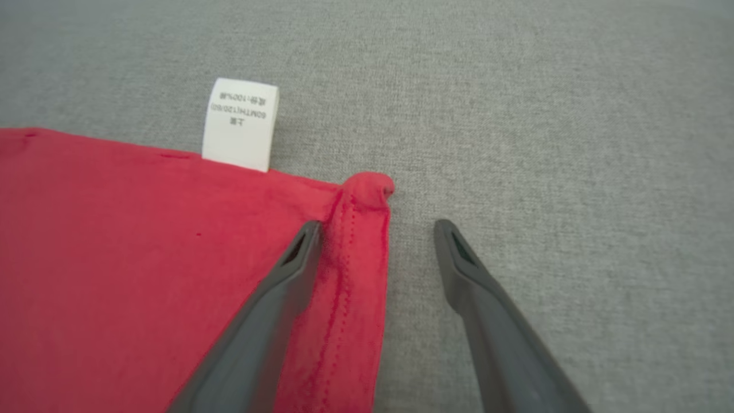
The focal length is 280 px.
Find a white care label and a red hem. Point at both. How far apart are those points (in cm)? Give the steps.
White care label: at (241, 124), depth ≈ 10.6 cm
Red hem: at (355, 253), depth ≈ 9.5 cm
Difference across the image ≈ 6.3 cm
Depth difference = 10.6 - 9.5 = 1.1 cm
Straight-line distance = √(difference across the image² + depth difference²) = √(6.3² + 1.1²) = 6.4 cm
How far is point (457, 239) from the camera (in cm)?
9.1
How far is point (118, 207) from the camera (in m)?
0.106
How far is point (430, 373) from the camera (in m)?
0.082
